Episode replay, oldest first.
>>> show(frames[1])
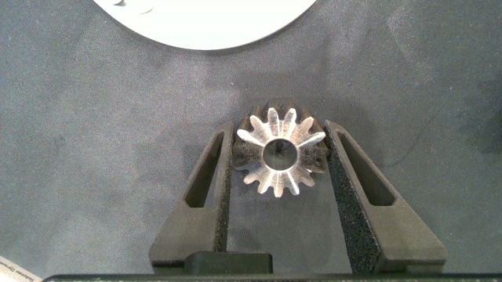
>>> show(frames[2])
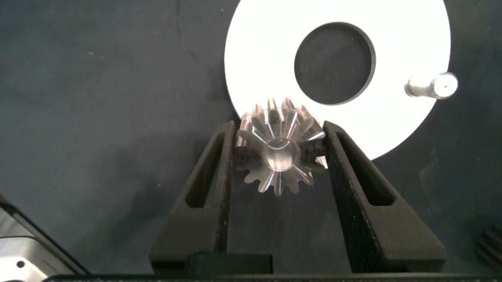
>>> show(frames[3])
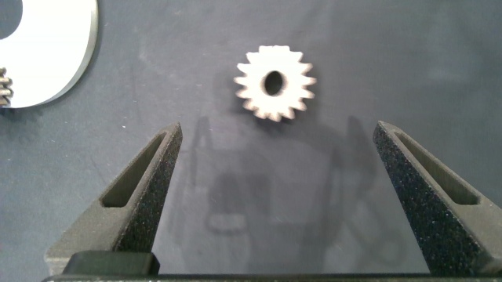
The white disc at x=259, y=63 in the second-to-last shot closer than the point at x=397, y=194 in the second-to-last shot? no
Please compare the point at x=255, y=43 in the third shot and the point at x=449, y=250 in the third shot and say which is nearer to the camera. The point at x=449, y=250 in the third shot sits closer.
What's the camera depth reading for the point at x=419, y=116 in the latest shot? Around 16.5 cm.
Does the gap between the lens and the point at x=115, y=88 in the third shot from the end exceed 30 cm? no
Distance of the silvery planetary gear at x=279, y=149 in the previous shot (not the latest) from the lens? Its depth is about 11.2 cm.
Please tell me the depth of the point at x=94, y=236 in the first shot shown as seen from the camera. About 16.6 cm from the camera.
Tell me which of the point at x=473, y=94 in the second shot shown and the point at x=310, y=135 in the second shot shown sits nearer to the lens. Pretty sure it's the point at x=310, y=135 in the second shot shown.
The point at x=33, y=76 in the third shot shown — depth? Its depth is about 17.3 cm.
